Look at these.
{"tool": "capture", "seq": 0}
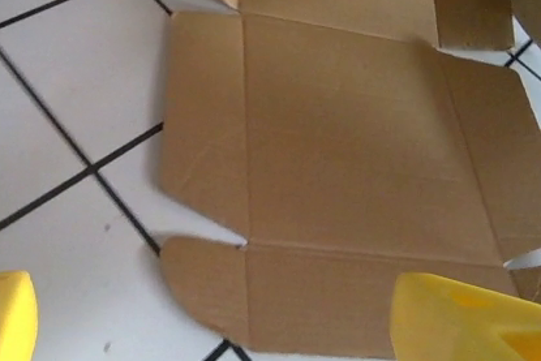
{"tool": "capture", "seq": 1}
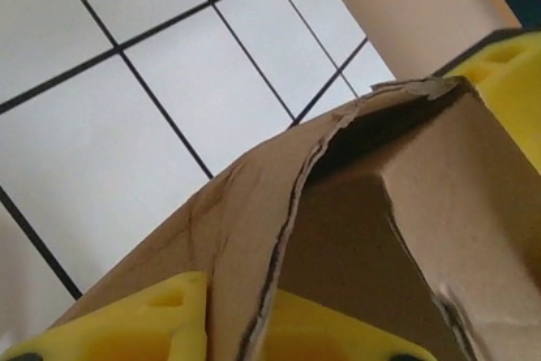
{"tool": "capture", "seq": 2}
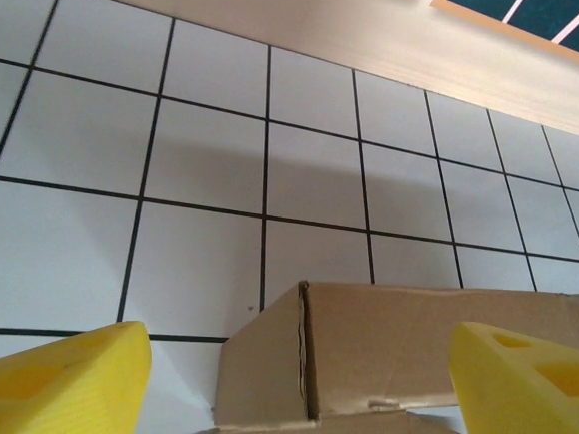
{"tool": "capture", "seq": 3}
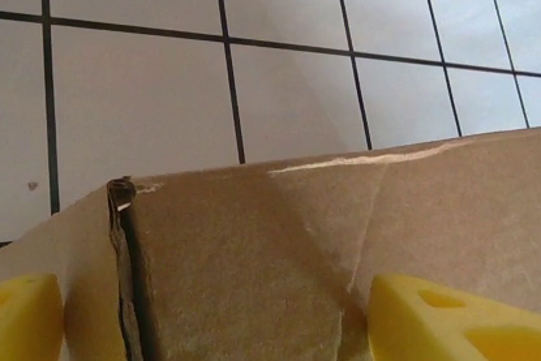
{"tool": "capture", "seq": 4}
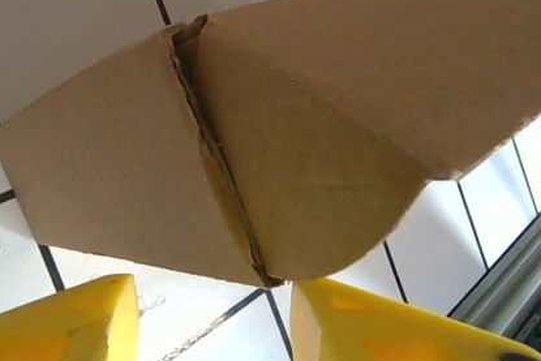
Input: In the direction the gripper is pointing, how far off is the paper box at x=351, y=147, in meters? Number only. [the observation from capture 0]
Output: 0.18
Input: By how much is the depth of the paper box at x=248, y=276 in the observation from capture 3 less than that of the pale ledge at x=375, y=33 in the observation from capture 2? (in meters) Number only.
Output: 0.33
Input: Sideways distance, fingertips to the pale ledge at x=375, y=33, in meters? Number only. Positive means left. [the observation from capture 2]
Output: -0.08
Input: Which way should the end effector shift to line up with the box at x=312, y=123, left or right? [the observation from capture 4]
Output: right
